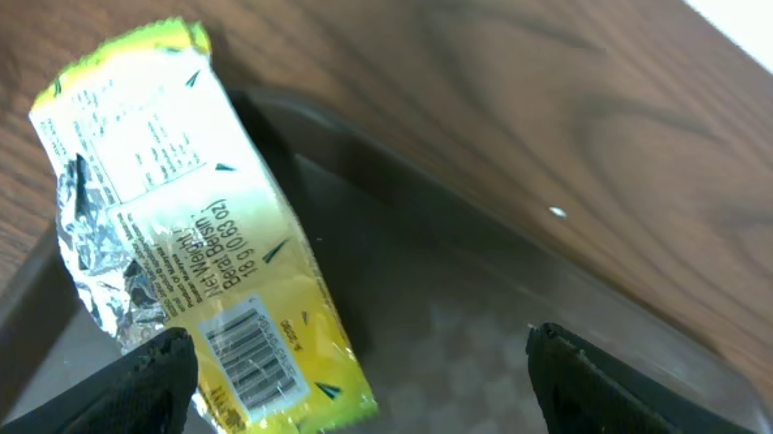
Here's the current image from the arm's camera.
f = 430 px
Prompt: How do I reposition the tool tip sideways and up or down so it's aimed at the yellow-green snack wrapper at pixel (189, 220)? Reply in plain English.
Response: It needs 43 mm to the left and 19 mm up.

Prompt: Forward gap along the gripper's pointing direction between gripper tips and the yellow-green snack wrapper at pixel (189, 220)? Reply in plain English.
Response: Still 26 mm.

